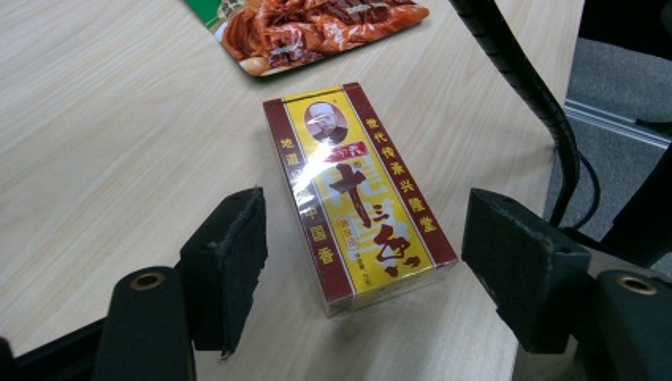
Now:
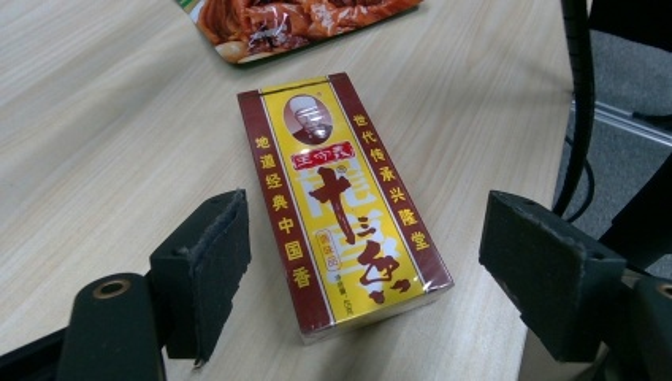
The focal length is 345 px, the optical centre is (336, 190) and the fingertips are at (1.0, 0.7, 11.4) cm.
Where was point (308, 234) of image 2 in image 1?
[330, 219]
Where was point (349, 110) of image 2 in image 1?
[362, 114]
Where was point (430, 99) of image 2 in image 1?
[433, 105]
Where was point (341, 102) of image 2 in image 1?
[355, 108]
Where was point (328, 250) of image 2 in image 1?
[348, 232]
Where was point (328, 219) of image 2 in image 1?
[347, 207]
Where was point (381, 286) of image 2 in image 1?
[395, 262]
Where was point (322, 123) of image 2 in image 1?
[339, 126]
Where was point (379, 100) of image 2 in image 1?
[388, 106]
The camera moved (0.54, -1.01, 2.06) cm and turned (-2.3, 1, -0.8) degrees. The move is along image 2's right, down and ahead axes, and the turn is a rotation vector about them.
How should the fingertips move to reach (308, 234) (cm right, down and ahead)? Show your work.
Same point in image 1: (330, 219)
Lens distortion: small
With the camera's turn undone = (330, 219) rotated by (2.3, -1, 0.8) degrees = (324, 205)
Parallax in y = 205 − 234 = -29 px
Pixels from centre = 205 − 190 = 15 px
Depth = (focal length × move down − pixels from centre × move ahead) ÷ parallax = (345 × (-1.01) − 15 × 2.06) ÷ (-29) = (-348.45 − 30.9) ÷ (-29) = -379.35 ÷ (-29) = 13.1 cm
Right of the camera = (x − centre x) × depth ÷ focal length = (308 − 336) × 13.1 ÷ 345 = -1.1 cm
Down from the camera = (y − centre y) × depth ÷ focal length = (234 − 190) × 13.1 ÷ 345 = 1.7 cm
Offset = (right, down, depth) − fingertips = (-1.1, 1.7, 13.1) − (1.0, 0.7, 11.4) = (-2.1, 1.0, 1.7) cm
Between the fingers? maybe
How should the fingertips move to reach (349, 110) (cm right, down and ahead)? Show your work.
Same point in image 1: (362, 114)
Lens distortion: small
With the camera's turn undone = (362, 114) rotated by (2.3, -1, 0.8) degrees = (357, 100)
Parallax in y = 100 − 110 = -10 px
Pixels from centre = 100 − 190 = -90 px
Depth = (focal length × move down − pixels from centre × move ahead) ÷ parallax = (345 × (-1.01) − (-90) × 2.06) ÷ (-10) = (-348.45 − (-185.4)) ÷ (-10) = -163.05 ÷ (-10) = 16.3 cm
Right of the camera = (x − centre x) × depth ÷ focal length = (349 − 336) × 16.3 ÷ 345 = 0.6 cm
Down from the camera = (y − centre y) × depth ÷ focal length = (110 − 190) × 16.3 ÷ 345 = -3.8 cm
Offset = (right, down, depth) − fingertips = (0.6, -3.8, 16.3) − (1.0, 0.7, 11.4) = (-0.4, -4.5, 4.9) cm
Between the fingers? no
